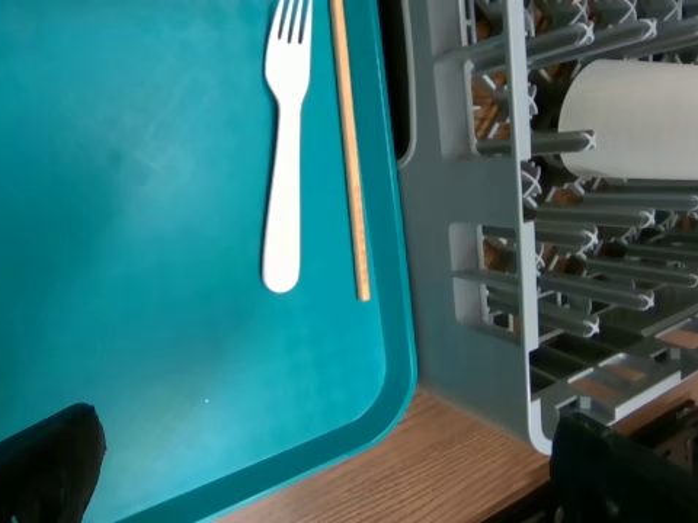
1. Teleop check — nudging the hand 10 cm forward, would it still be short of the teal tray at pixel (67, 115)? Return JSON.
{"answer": true}
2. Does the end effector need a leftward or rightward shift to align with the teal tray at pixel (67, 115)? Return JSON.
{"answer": "left"}
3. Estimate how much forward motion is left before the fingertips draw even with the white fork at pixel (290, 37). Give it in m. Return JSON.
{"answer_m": 0.212}
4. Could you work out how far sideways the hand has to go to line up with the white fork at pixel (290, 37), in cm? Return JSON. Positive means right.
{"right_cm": -2.0}
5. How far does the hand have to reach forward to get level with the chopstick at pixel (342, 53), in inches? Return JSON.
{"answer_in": 8.7}
